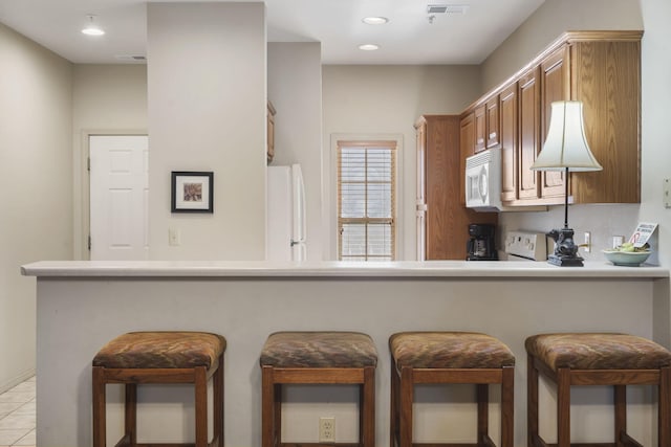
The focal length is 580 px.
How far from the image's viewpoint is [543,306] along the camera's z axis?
248 centimetres

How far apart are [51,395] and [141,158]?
314 centimetres

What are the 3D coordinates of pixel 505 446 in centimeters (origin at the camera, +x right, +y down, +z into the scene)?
(61, 80, 208)

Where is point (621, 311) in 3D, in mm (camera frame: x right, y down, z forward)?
(1215, 375, 2475)

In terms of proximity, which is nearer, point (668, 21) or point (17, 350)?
point (668, 21)

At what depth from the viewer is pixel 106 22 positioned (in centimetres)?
410

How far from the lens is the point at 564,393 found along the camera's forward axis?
2.05 m

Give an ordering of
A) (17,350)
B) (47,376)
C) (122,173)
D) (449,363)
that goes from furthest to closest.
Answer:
(122,173)
(17,350)
(47,376)
(449,363)

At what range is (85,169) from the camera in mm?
5270

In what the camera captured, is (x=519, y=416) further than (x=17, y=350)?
No

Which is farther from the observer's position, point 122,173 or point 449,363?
point 122,173

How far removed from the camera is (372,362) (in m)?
2.11

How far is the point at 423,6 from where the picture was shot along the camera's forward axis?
3.87 meters

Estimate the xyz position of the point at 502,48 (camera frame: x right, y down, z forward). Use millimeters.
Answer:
(1375, -1440, 4785)

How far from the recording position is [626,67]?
8.54 ft

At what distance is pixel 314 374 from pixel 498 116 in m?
2.46

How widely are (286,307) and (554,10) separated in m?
2.63

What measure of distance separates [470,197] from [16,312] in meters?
3.49

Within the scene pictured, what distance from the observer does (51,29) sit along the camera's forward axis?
4.26 m

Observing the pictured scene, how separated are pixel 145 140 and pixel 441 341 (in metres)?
3.98

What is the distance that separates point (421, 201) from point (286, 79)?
63.7 inches

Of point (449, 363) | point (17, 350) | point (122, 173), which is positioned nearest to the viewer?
point (449, 363)

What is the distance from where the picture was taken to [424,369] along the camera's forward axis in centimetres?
207
